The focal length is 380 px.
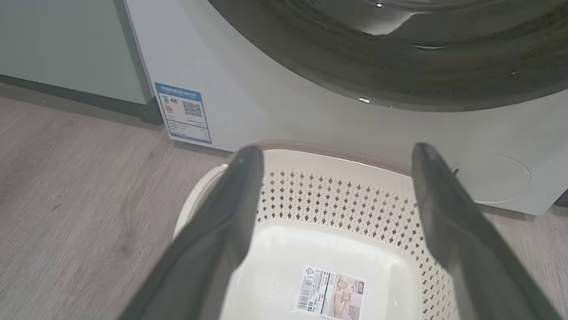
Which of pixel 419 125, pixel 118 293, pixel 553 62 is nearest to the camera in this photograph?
pixel 553 62

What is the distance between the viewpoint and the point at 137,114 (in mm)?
709

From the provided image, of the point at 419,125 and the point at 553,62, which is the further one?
the point at 419,125

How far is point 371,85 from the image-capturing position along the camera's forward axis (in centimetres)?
40.4

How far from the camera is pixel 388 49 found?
1.243ft

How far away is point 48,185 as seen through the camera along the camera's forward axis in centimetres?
65.2

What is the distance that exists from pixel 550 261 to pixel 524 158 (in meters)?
0.198

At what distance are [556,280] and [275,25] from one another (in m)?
0.546

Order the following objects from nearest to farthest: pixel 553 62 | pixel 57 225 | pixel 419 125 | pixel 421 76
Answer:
pixel 553 62 → pixel 421 76 → pixel 419 125 → pixel 57 225

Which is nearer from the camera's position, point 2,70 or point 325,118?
point 325,118

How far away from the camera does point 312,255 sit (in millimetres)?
553

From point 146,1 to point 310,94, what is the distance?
22.1cm

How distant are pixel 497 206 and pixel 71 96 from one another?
0.767 meters

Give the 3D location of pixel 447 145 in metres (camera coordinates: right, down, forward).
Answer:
(0.224, -0.020, 0.491)

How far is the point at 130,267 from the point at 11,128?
379 mm

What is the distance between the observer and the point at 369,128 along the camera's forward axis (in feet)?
1.676

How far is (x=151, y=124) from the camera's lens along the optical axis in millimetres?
726

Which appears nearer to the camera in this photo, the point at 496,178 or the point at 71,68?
the point at 496,178

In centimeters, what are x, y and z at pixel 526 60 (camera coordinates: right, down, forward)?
(23.2, -9.6, 32.6)

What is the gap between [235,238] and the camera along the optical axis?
8.7 centimetres

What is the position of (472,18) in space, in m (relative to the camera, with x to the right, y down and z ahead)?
(0.182, -0.138, 0.337)

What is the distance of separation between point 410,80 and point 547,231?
1.358 feet

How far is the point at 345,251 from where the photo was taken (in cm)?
55.5
